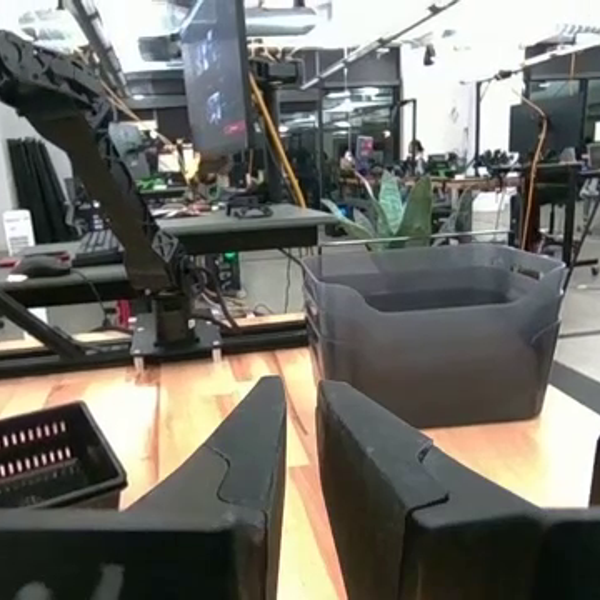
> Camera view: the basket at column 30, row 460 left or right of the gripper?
Looks like left.
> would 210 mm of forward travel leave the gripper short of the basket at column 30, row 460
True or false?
True.
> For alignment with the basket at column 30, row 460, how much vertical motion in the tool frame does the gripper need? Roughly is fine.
The basket at column 30, row 460 is 242 mm down.
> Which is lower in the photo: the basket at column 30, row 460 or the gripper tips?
In the photo, the basket at column 30, row 460 appears lower than the gripper tips.
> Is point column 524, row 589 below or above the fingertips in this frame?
Point column 524, row 589 appears below the fingertips in the frame.
